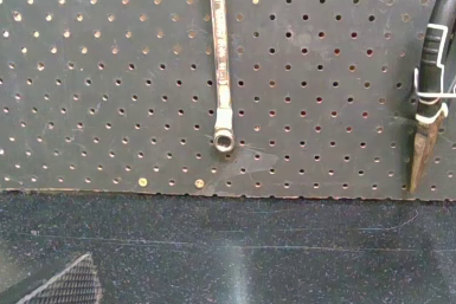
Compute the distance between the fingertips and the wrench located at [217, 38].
approximately 238 millimetres
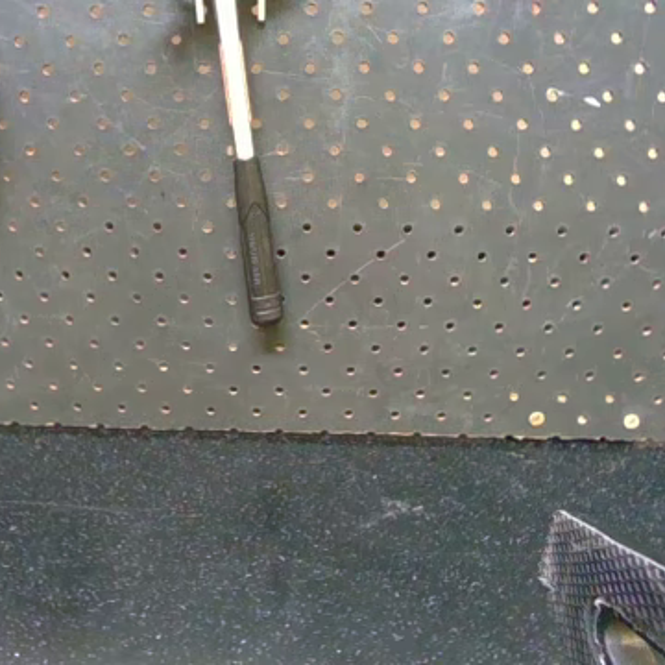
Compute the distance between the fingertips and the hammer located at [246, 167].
approximately 228 millimetres
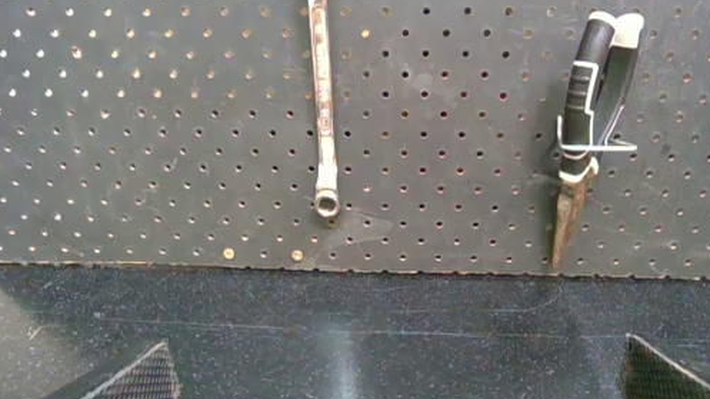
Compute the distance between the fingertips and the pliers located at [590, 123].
approximately 233 millimetres
